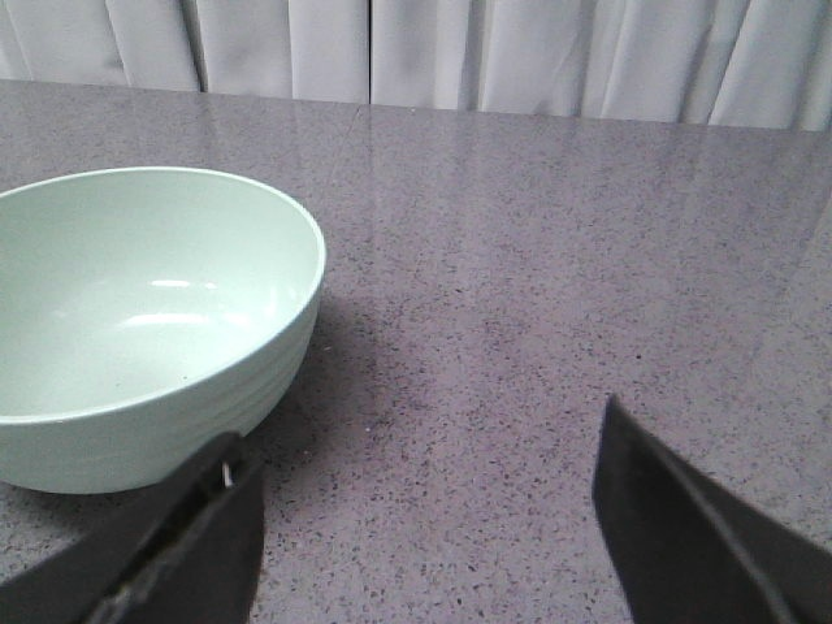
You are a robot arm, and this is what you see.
* **tool tip to the bowl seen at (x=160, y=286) along axis (inches):** 10.8
* **L/R of the bowl w.r.t. gripper:** left
